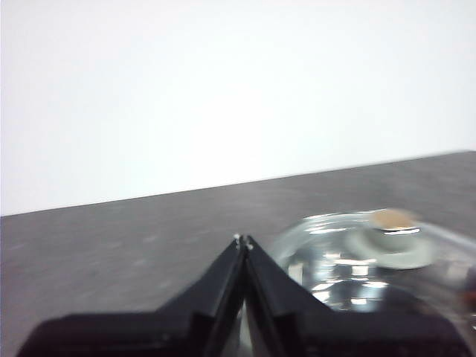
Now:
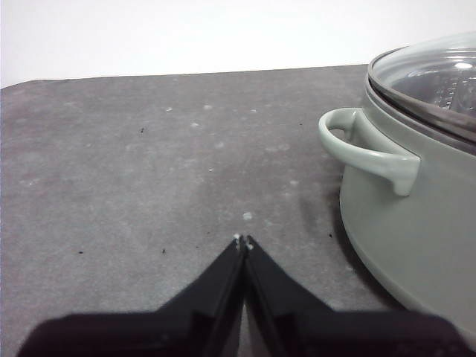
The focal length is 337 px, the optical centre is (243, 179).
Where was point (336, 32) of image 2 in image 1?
[246, 151]
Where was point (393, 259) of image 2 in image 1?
out of view
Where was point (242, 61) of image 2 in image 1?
[169, 180]
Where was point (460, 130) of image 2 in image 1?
hidden
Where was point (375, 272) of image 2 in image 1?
out of view
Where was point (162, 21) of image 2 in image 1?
[93, 157]
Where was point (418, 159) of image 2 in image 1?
hidden
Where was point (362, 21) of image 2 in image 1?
[266, 141]
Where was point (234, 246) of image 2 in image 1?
on the gripper
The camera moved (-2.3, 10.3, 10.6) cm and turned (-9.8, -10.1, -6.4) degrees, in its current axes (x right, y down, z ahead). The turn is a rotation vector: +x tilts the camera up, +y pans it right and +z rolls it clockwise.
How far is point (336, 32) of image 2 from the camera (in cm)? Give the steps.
In image 1: (246, 151)
Lens distortion: small
With the camera's turn undone = (246, 151) rotated by (9.8, 10.1, 6.4) degrees = (314, 94)
Disparity in y = 94 - 32 = 62 px
Pixels from centre = 94 - 179 = -85 px
Depth = (focal length · move down - pixels from centre · move ahead) / disparity = (337 · 10.3 - (-85) · 10.6) / 62 = (3471.1 - (-901)) / 62 = 4372.1 / 62 = 70.5 cm
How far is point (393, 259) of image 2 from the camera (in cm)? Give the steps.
In image 1: out of view, so can't triangulate
Estimated depth ≈ 21.6 cm
